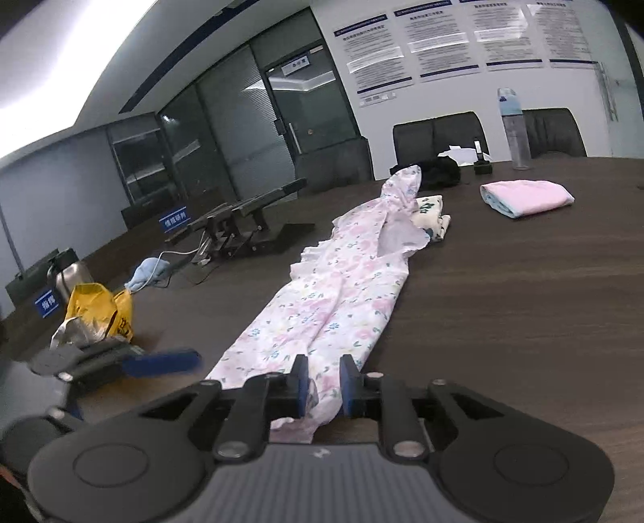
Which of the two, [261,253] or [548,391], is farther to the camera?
[261,253]

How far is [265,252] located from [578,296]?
2.008 ft

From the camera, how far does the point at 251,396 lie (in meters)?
0.08

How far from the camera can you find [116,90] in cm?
233.4

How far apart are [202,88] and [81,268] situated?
3.88 metres

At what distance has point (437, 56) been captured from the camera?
202.2 centimetres

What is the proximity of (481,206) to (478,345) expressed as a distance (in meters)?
0.41

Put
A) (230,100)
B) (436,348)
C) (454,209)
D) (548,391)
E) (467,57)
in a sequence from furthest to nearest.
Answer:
(230,100) → (467,57) → (454,209) → (436,348) → (548,391)

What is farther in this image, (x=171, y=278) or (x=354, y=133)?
(x=354, y=133)

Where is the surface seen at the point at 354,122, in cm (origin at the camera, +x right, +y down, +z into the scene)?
(33.8, -178.2, 280.2)

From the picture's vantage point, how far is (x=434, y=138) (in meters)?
1.29

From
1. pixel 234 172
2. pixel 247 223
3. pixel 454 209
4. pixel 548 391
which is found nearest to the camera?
pixel 548 391

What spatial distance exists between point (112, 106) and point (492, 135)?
14.779ft

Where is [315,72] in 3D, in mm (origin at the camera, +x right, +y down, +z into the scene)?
(-83, -2400, 2639)

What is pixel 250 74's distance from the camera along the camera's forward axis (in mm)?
2911

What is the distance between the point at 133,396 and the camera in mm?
331

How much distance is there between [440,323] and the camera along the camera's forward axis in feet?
0.91

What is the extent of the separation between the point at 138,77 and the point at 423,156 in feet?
11.23

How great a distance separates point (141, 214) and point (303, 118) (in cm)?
207.8

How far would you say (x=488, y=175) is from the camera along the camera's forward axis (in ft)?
2.37

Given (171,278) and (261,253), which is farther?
(171,278)

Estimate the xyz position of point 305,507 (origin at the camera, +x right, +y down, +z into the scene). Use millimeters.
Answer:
(-3, 36, 40)

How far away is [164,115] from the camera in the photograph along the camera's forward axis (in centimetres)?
368.8
